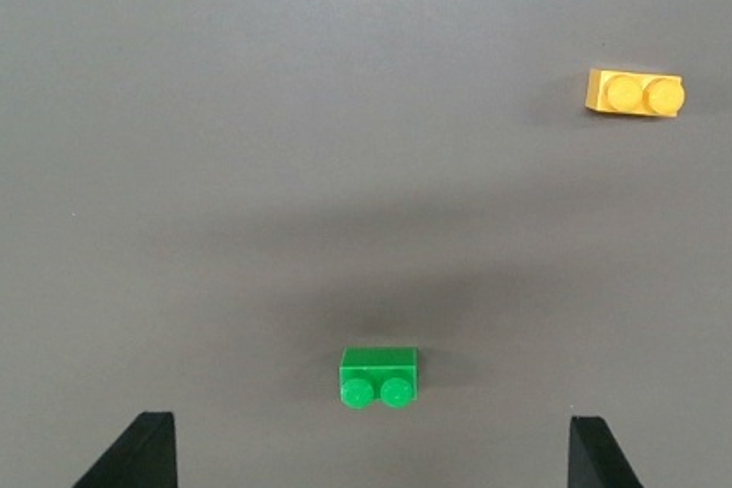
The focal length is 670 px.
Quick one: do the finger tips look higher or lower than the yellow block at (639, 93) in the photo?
The finger tips are lower in the photo.

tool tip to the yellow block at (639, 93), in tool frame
174 mm right, 95 mm up and 337 mm forward in the gripper frame.

